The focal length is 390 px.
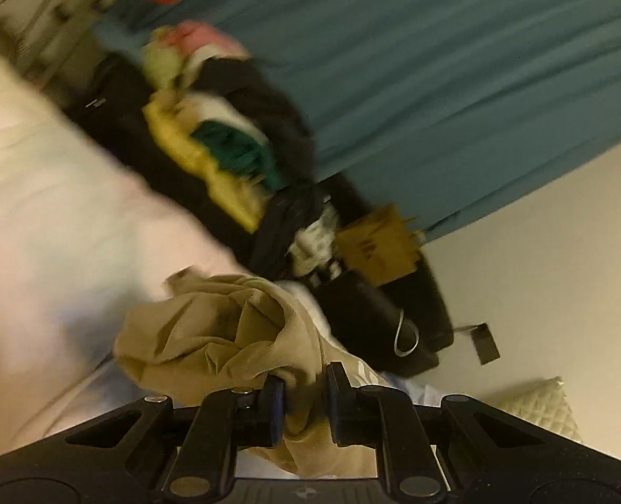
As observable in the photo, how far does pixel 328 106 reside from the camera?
1.45 metres

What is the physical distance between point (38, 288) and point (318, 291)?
93.0cm

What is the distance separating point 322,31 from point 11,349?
134.0 centimetres

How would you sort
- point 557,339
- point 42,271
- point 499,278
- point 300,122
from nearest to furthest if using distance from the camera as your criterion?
point 42,271, point 300,122, point 557,339, point 499,278

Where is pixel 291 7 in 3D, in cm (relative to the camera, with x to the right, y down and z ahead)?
(-6.3, -84.5, 116.3)

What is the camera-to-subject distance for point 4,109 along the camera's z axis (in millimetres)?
321

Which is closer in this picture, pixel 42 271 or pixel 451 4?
pixel 42 271

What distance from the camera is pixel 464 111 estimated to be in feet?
4.89

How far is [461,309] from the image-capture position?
170.6cm

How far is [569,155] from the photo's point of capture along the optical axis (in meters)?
1.63

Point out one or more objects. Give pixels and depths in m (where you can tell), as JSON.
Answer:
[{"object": "brown cardboard box", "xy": [377, 243], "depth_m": 1.615}, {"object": "crumpled tan garment", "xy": [219, 333]}]

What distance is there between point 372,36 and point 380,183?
26.73 inches

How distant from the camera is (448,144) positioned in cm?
160.6

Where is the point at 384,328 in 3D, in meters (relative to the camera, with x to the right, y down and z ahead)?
(0.238, 0.243, 1.234)

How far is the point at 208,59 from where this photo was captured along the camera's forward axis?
941 mm

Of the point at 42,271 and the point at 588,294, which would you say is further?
the point at 588,294

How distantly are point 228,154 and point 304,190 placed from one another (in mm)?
278

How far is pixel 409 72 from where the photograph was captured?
4.442 ft
